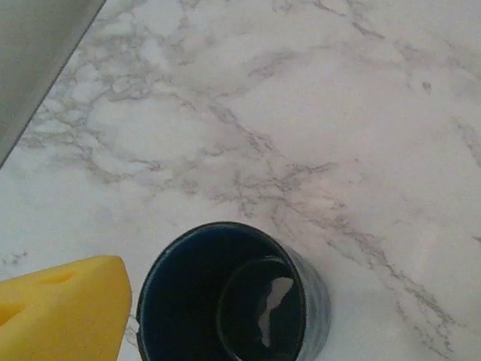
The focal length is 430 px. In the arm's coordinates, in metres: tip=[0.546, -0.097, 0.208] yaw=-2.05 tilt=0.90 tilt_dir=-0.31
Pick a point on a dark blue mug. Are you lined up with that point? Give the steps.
Dark blue mug: pixel (229, 315)
Spot straight below the gripper: (370, 304)
Offset right in the image ≈ -0.093 m
Offset up in the image ≈ -0.009 m
Image right, in the arm's axes = (cos(yaw), sin(yaw)) = (cos(-2.05), sin(-2.05)) = (-0.461, -0.887)
Image up, in the arm's axes = (-sin(yaw), cos(yaw)) = (0.887, -0.461)
Move = offset right × image right + offset up × image up = -0.093 × (-0.461, -0.887) + (-0.009) × (0.887, -0.461) = (0.035, 0.087) m
Target = tip + move = (0.546, -0.097) + (0.035, 0.087) = (0.581, -0.010) m
Distance to move = √(0.035² + 0.087²) = 0.094 m
Lined up (within 0.02 m)? 0.094 ≥ 0.02, so no
